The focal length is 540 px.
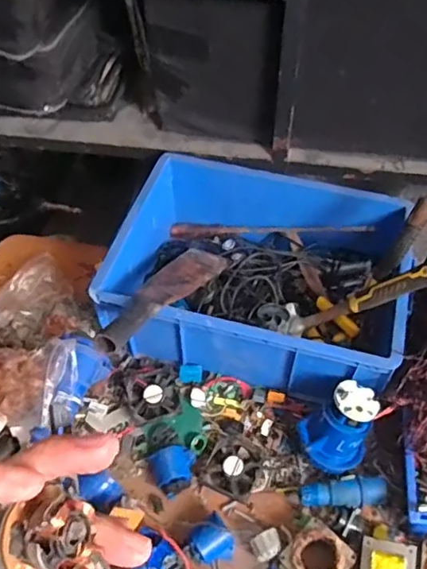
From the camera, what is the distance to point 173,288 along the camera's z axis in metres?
0.871

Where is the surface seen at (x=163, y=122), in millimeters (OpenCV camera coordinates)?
(-96, -315, 1080)

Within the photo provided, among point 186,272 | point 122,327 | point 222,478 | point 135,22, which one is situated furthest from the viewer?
point 135,22

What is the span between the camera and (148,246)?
1.027m

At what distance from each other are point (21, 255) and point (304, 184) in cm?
58.3

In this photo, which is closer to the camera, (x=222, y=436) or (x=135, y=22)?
(x=222, y=436)

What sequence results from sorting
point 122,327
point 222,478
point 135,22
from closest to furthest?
point 122,327, point 222,478, point 135,22

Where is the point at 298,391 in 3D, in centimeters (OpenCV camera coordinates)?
(14.6, 18.3, 91.7)

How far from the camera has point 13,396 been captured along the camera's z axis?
31.73 inches

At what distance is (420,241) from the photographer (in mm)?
1300

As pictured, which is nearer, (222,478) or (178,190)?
(222,478)

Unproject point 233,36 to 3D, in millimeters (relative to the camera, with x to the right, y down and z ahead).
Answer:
(33, -404, 899)

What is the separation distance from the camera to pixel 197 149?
1.065 m

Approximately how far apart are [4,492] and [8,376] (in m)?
0.693

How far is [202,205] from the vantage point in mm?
1127

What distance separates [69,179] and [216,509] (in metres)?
1.395

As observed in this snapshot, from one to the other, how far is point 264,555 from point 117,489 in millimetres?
235

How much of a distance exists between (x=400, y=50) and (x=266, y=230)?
1.346 feet

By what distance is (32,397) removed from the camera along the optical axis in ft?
2.687

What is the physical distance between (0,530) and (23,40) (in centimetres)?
85.1

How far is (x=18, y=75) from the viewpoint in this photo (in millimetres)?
981

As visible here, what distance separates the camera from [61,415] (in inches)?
32.48

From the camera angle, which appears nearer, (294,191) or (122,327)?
(122,327)
